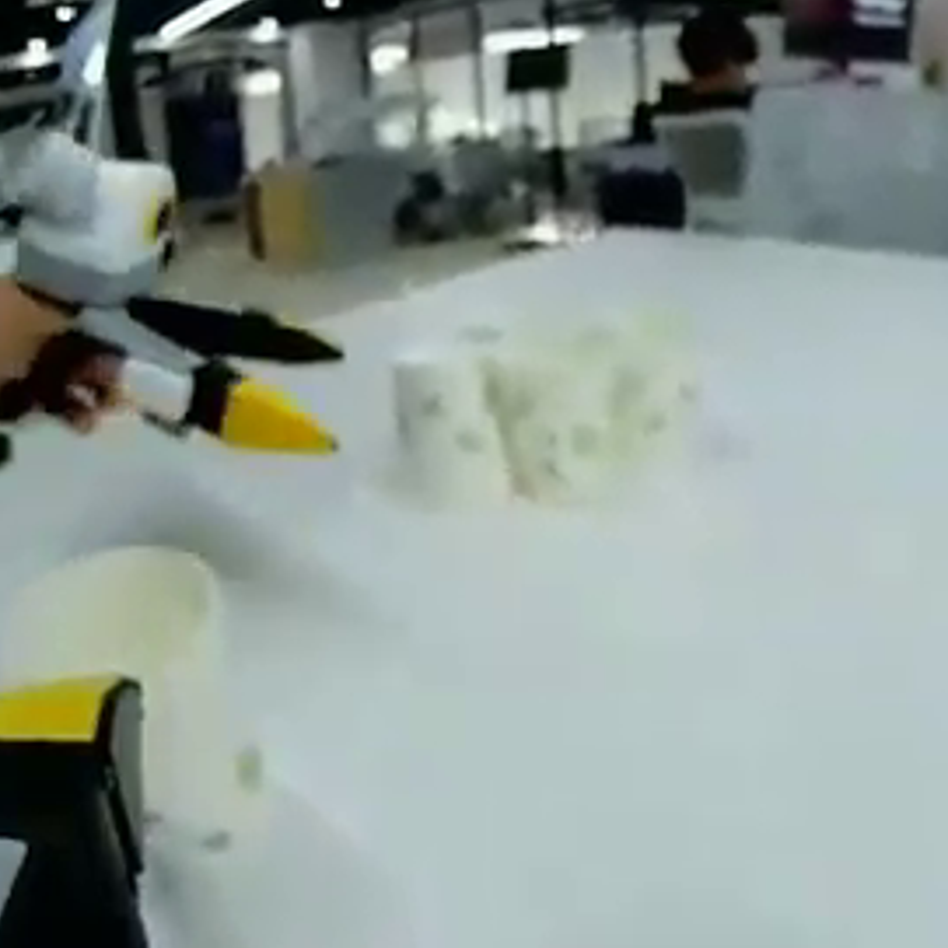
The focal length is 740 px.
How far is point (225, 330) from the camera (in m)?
0.39
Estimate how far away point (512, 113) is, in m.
5.89
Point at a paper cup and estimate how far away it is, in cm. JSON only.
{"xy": [446, 428], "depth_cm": 39.4}
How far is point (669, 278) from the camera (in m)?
0.92
